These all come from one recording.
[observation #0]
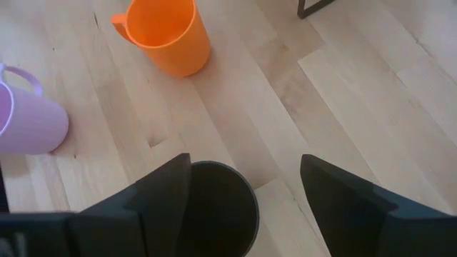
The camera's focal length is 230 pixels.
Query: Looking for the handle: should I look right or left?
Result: left
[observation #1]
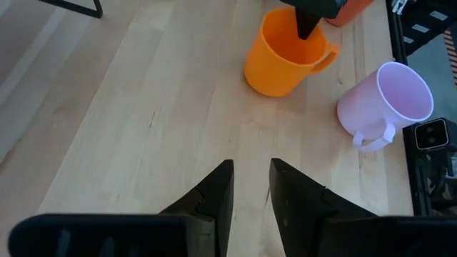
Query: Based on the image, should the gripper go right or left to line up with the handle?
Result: right
